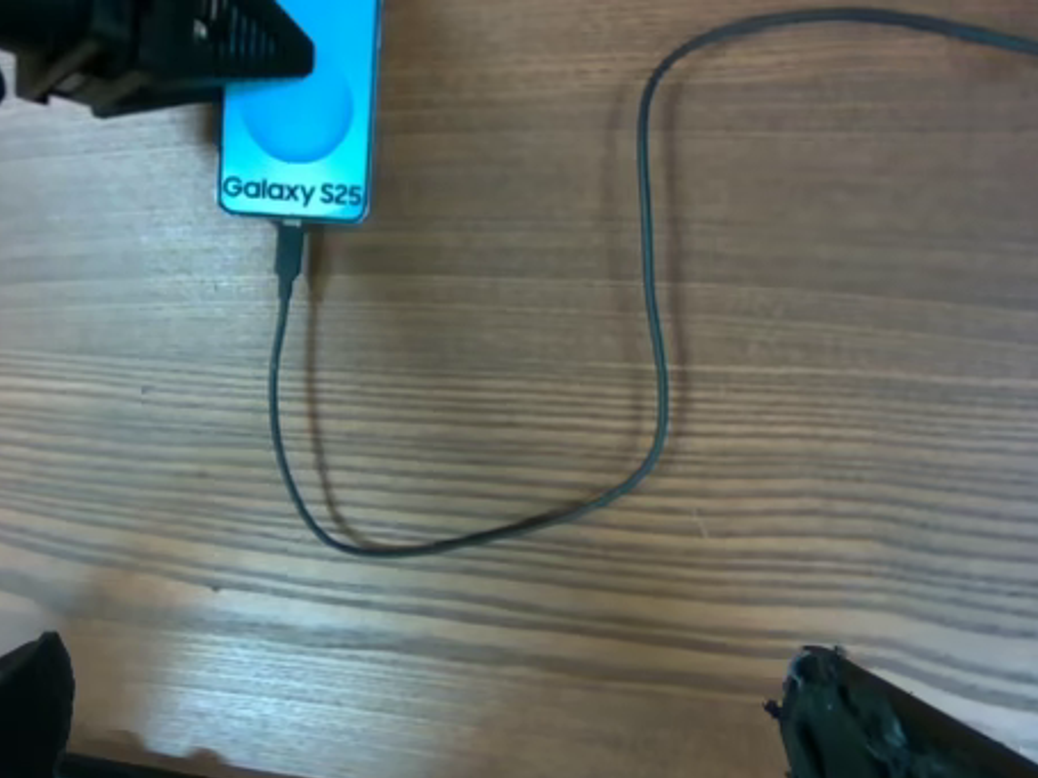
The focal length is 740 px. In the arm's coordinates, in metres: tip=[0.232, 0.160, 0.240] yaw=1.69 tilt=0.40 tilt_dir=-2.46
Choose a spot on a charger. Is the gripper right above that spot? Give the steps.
Charger: pixel (388, 550)
Going straight down, the gripper lands at: (552, 437)
Gap right in the picture ≈ -0.077 m
Gap up in the picture ≈ -0.058 m
Picture right, in the arm's axes = (cos(yaw), sin(yaw)) = (cos(1.69), sin(1.69)) = (-0.119, 0.993)
Picture up, in the arm's axes = (-sin(yaw), cos(yaw)) = (-0.993, -0.119)
Move = gap right × picture right + gap up × picture up = -0.077 × (-0.119, 0.993) + (-0.058) × (-0.993, -0.119) = (0.067, -0.070) m
New position = tip + move = (0.232, 0.160) + (0.067, -0.070) = (0.299, 0.090) m
Distance to move = √(0.067² + (-0.070)²) = 0.097 m
Lined up (within 0.02 m)? 0.097 ≥ 0.02, so no
